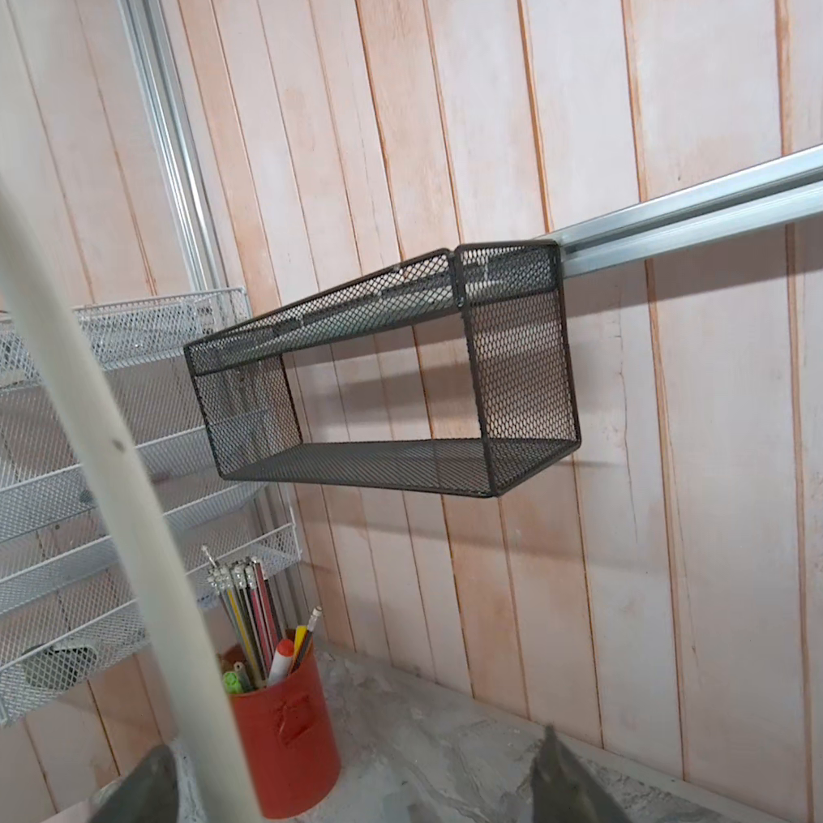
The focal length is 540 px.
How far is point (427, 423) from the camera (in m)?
0.53
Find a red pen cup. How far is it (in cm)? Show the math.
Pixel: (280, 717)
Endpoints: (275, 685), (308, 808)
Apparent span = √((308 − 275)² + (808 − 685)²) = 127 px
Actual span ≈ 11.0 cm
Distance from the camera = focal length × actual span / apparent span = 540 × 11.0 / 127 = 46.8 cm
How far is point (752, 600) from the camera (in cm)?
37.0
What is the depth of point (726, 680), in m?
0.39
